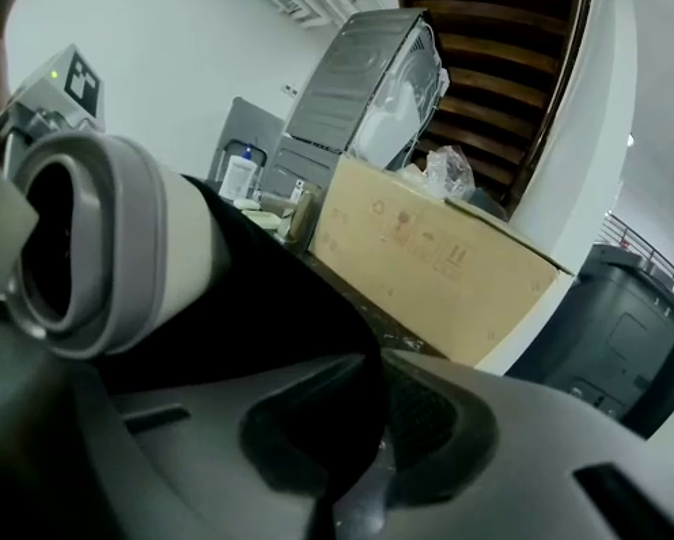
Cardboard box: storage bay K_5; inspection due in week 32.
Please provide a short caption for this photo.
Gripper view of a cluttered work area

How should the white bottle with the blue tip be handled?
It should be kept upright and gripped gently around its body so that its contents are not squeezed out.

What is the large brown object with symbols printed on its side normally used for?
It is a cardboard box, normally used for packing, storing or shipping goods.

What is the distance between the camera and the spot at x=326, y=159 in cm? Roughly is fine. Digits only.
82

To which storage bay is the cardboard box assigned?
The cardboard box is assigned to storage bay K_5.

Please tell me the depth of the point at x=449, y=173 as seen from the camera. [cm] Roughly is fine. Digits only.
43

